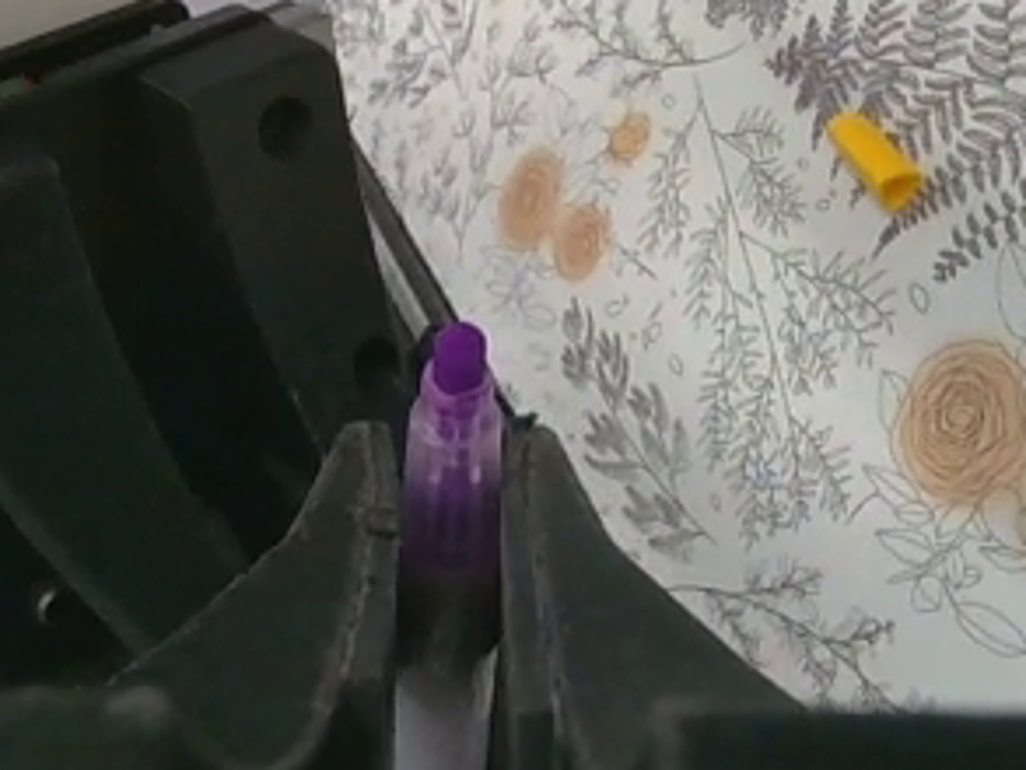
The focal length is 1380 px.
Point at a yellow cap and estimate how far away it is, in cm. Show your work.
Position in the image: (898, 180)
Edges: (833, 119), (912, 198)
Apparent size = √((912 − 833)² + (198 − 119)²) = 112 px
Physical size ≈ 3.1 cm
Depth = focal length × physical size ÷ apparent size = 1380 × 3.1 ÷ 112 = 38.2 cm
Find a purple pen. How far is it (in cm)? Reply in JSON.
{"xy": [453, 442], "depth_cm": 13.1}
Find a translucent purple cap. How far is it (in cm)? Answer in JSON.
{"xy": [460, 351], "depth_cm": 13.5}
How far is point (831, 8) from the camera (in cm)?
39.9
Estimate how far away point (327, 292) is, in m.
0.169
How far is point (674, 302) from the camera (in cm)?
42.5
